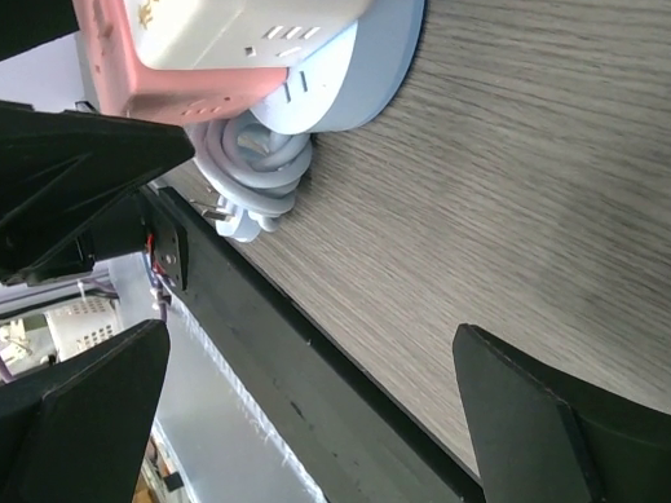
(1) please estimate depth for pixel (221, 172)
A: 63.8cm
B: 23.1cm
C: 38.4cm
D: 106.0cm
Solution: B
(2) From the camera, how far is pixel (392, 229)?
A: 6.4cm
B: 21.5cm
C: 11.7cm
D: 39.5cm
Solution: B
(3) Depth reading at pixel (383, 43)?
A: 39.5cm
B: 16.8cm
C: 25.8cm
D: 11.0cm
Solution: B
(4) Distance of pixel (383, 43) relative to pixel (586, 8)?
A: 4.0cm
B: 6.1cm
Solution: B
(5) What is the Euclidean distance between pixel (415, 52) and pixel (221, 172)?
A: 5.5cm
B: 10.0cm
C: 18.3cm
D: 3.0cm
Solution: B
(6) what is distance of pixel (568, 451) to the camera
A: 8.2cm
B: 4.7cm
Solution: A
